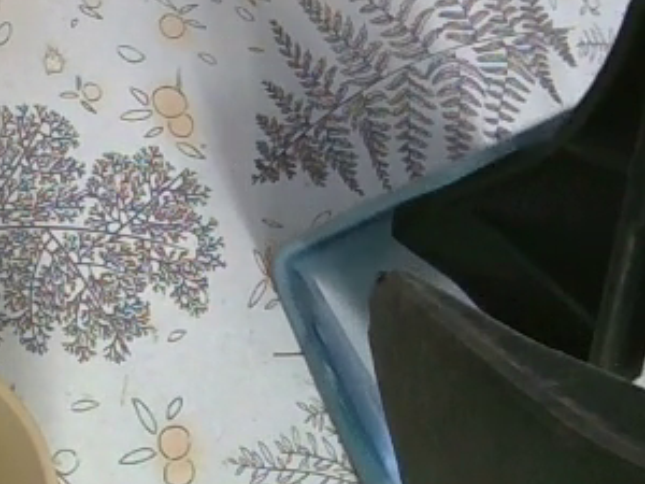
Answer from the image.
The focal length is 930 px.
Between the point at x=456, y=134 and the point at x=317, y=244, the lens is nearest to the point at x=317, y=244.
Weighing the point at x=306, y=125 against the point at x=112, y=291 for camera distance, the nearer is the point at x=112, y=291.
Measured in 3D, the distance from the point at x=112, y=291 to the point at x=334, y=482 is 86 mm.
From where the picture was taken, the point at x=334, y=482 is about 278 mm away.
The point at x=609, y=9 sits 391 mm from the camera.
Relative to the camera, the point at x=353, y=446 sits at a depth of 281 mm.
